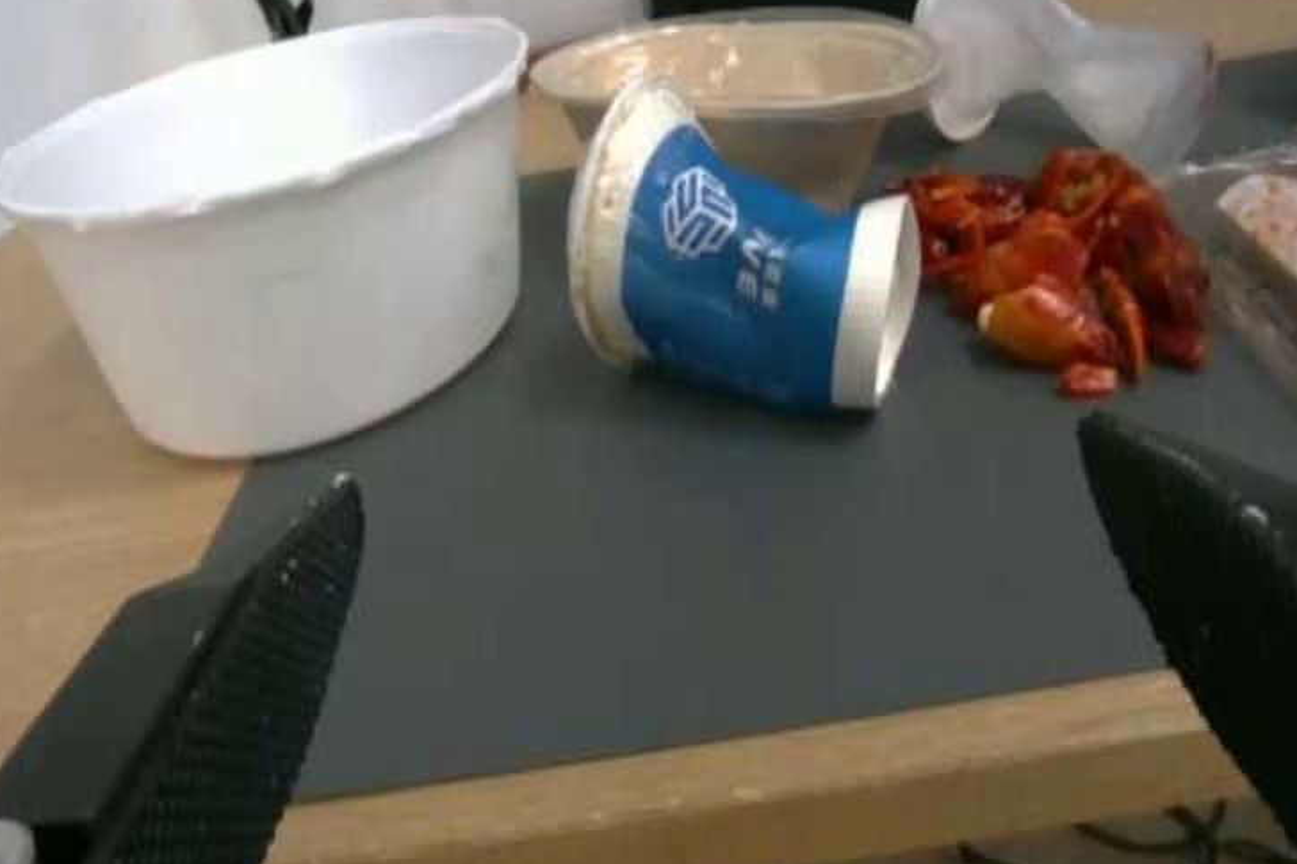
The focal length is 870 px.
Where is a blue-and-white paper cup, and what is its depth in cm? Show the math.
Location: (711, 275)
Opposite edges: (572, 201), (911, 314)
Span in the image = sqrt((911 - 572)^2 + (314 - 201)^2) = 357 px
Real span: about 12.9 cm
Distance = focal length * real span / span in the image = 870 * 12.9 / 357 = 31.4 cm
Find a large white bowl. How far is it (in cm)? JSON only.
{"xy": [271, 230], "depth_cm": 30.6}
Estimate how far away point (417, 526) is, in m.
0.31
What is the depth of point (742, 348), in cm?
30.9
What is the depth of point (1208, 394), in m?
0.30
